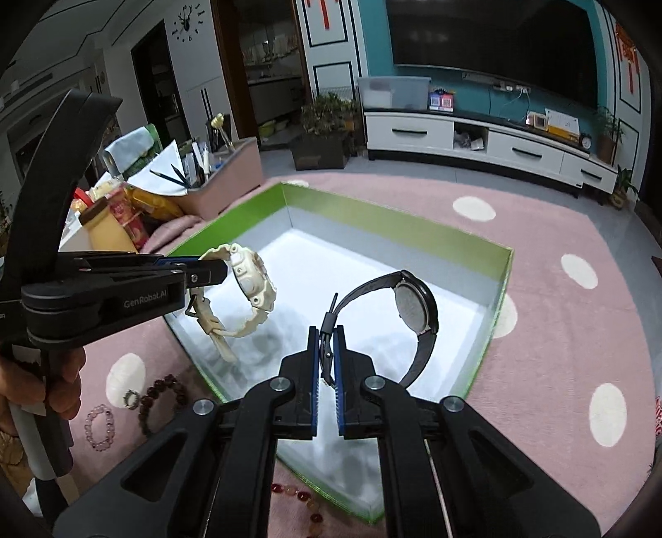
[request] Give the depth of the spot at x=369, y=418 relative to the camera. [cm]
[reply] 6.3 centimeters
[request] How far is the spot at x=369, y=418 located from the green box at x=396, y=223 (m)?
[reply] 0.195 meters
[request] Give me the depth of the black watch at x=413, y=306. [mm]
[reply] 128 millimeters
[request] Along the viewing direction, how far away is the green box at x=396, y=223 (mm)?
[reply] 230 millimeters
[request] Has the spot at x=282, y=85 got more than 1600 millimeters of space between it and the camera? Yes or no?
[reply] yes
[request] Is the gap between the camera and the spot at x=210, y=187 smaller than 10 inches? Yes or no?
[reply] no
